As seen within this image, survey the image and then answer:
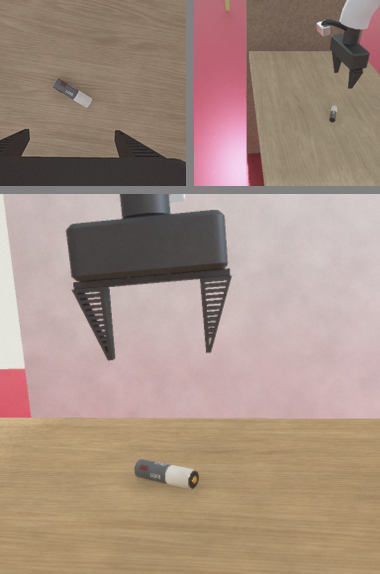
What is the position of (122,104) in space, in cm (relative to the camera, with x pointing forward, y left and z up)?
(28.5, -5.1, -2.0)

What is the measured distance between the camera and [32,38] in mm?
245

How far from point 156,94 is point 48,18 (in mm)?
217

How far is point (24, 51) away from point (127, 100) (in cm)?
19.0

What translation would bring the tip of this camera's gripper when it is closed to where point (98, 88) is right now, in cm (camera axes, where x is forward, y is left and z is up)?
(11.9, -3.0, 4.8)

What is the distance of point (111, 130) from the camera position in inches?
11.63

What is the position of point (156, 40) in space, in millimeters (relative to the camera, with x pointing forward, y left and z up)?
(262, -101, 84)

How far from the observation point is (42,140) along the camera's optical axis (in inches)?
11.39

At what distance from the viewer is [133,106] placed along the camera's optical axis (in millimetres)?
287

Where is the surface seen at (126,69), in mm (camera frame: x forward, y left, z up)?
(270, -55, 40)

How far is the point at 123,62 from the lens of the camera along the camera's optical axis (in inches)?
10.49

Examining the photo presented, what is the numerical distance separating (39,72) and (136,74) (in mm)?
162

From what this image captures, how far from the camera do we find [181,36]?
10.40 inches

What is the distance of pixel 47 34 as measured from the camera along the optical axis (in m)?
0.25

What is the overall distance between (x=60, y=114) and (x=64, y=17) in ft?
0.52

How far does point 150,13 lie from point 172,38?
52 mm

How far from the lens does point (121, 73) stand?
0.27 m

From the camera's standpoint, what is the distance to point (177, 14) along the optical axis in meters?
0.26

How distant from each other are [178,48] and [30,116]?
0.895 feet
